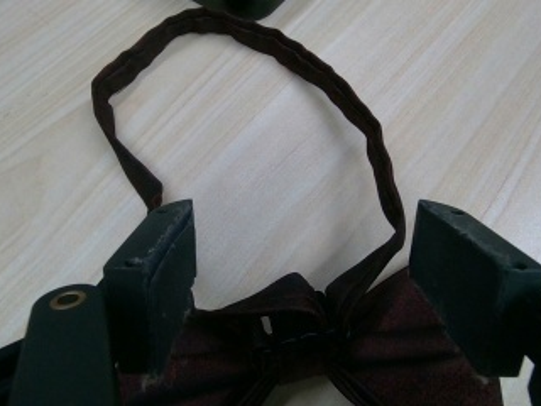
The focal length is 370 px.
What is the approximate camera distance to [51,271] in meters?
0.147

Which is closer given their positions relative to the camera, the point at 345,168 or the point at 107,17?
the point at 345,168

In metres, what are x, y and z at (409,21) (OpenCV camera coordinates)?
(0.072, -0.094, 0.188)

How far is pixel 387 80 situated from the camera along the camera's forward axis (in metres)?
0.175

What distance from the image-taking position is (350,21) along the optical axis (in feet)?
0.624

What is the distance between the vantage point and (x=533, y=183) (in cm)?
15.2

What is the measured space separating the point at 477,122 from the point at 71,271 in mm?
185

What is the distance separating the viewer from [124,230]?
0.500ft

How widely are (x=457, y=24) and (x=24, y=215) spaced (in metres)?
0.226

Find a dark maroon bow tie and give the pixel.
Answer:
[295,325]

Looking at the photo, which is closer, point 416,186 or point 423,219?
point 423,219

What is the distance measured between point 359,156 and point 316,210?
1.25 inches

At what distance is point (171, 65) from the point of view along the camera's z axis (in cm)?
18.4

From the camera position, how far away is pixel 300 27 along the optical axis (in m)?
0.190

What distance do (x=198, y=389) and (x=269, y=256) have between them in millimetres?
53

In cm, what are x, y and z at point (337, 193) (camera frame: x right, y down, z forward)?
(2.8, -0.4, 15.4)

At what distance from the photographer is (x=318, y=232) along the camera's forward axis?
0.148 m

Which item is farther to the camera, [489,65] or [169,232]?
[489,65]
